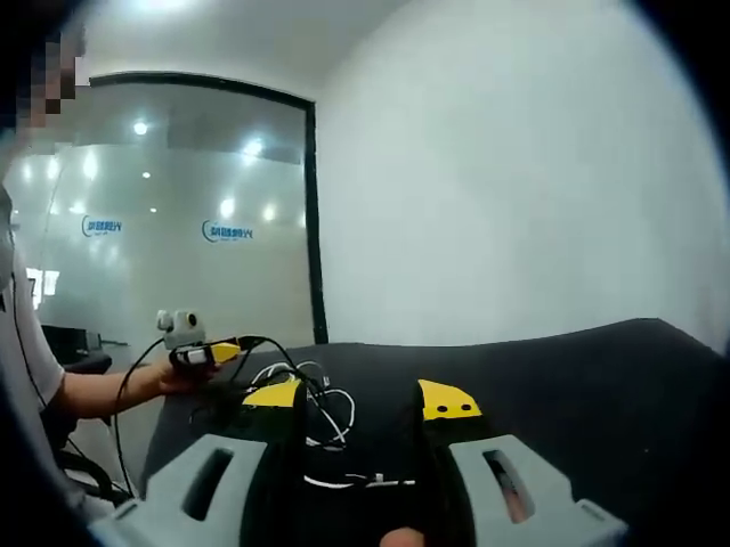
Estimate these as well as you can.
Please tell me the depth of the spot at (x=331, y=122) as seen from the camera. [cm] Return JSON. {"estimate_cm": 120}
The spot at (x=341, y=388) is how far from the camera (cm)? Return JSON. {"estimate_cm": 38}
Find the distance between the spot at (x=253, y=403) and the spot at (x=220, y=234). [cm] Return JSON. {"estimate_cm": 108}
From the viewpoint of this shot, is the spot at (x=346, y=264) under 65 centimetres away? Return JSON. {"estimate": false}
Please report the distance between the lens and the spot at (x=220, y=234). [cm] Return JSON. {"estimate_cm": 94}
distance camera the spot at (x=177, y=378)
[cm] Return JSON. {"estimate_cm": 30}
